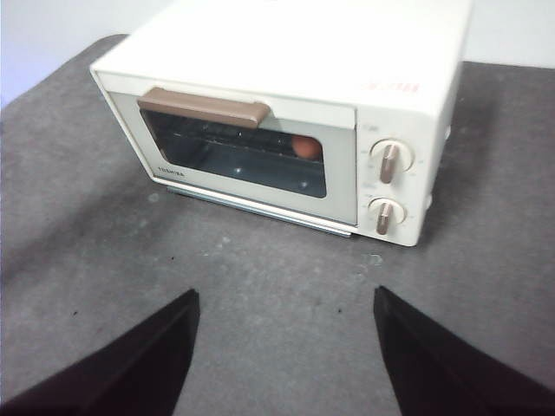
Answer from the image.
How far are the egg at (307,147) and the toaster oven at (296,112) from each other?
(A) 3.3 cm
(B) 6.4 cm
B
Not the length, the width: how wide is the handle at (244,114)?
2.2 cm
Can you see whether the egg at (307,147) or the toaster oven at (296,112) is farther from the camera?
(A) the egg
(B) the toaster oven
A
